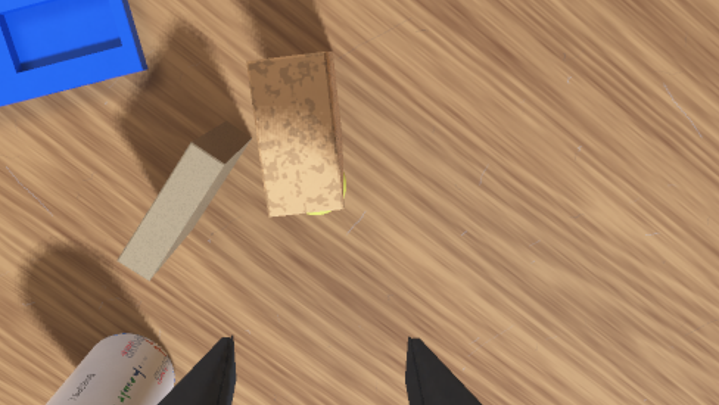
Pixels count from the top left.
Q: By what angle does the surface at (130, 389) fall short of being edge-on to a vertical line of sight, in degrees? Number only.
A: 0
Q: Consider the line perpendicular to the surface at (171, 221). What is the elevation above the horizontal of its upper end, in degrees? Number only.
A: 90
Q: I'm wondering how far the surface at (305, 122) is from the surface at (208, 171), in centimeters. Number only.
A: 10.8
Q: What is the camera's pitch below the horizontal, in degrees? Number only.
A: 76
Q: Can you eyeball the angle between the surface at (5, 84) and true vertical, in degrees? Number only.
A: 90
